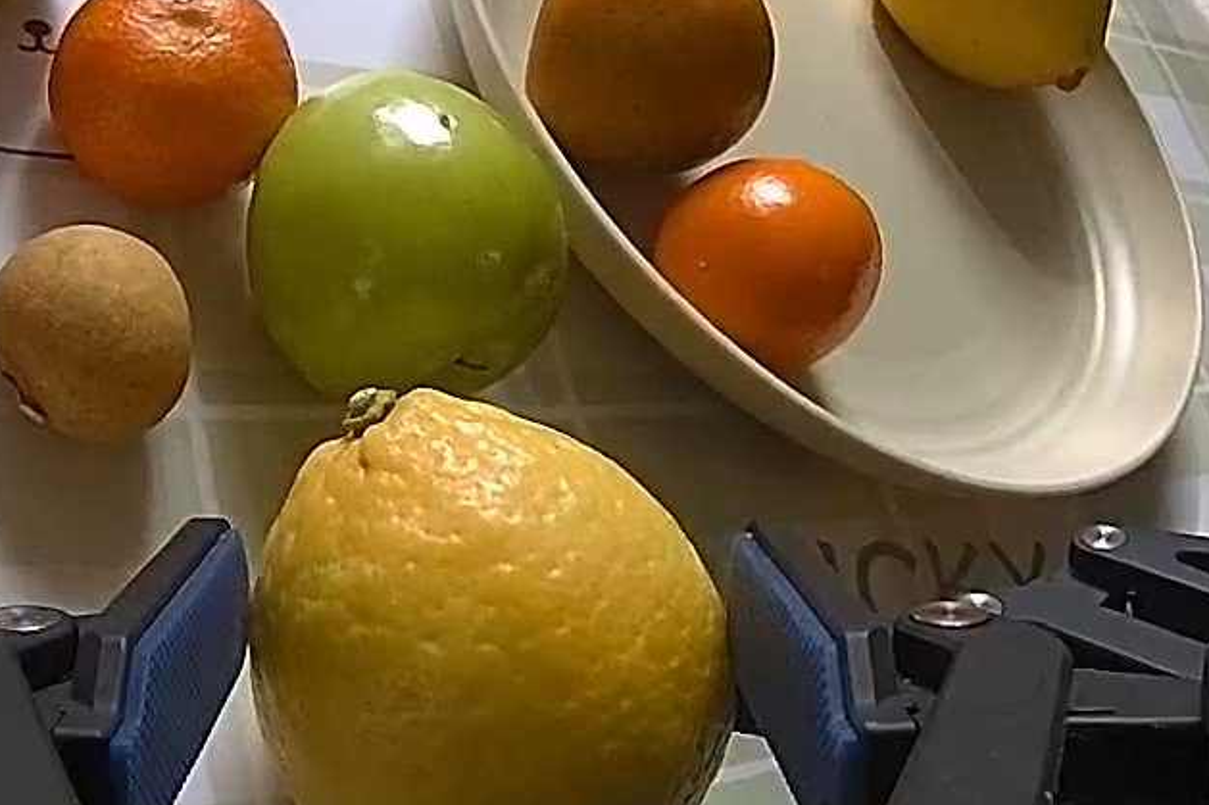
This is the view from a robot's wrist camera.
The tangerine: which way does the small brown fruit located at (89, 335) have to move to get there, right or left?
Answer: right
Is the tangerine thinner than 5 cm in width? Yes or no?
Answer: yes
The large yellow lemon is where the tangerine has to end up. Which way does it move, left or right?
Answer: left
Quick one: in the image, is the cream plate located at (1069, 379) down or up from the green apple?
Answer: down
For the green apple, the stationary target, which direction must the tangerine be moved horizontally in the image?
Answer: left
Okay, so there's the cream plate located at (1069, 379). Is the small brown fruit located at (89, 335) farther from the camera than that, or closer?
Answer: closer
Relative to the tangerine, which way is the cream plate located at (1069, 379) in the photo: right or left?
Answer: right
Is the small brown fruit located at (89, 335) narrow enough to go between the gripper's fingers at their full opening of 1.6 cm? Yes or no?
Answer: no
